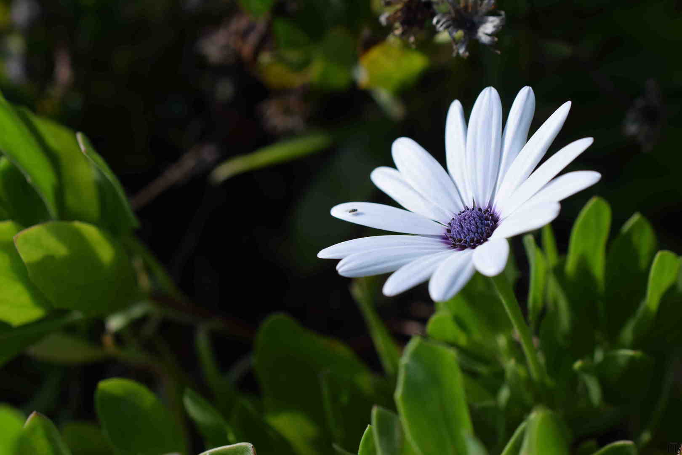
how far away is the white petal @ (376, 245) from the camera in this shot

It's 8.6 inches away.

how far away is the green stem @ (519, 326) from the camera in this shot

It's 8.8 inches away.

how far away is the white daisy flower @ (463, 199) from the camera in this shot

It's 9.6 inches away.

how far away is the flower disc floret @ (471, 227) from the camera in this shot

It's 9.2 inches away.

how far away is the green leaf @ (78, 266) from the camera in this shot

It's 10.4 inches away.

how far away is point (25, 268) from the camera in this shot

It's 10.4 inches away.

